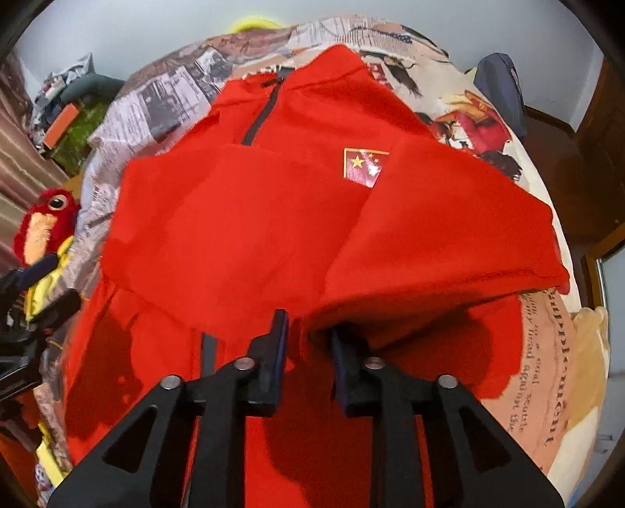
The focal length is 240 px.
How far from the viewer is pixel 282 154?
18.0 centimetres

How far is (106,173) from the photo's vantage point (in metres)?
0.32

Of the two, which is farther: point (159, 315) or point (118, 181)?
point (118, 181)

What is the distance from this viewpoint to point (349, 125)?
0.19 m

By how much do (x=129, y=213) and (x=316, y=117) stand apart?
0.847 ft

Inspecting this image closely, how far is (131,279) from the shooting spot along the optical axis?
0.607 ft

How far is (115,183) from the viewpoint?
34.2 cm

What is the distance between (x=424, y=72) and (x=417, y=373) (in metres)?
0.37

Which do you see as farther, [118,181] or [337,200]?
[118,181]

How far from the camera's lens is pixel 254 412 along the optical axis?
0.209 ft

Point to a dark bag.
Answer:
[504,81]

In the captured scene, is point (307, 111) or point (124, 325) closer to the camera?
point (124, 325)

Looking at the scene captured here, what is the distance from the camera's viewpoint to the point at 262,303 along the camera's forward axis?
5.63 inches

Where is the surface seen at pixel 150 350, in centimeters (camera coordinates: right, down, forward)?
(-11.9, 7.1, 14.7)

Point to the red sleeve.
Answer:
(429, 242)

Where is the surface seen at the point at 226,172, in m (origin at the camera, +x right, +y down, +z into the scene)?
(-0.065, -0.072, 0.184)

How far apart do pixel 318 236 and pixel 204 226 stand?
9.0 cm

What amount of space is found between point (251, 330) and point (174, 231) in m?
0.11

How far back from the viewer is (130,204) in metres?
0.26
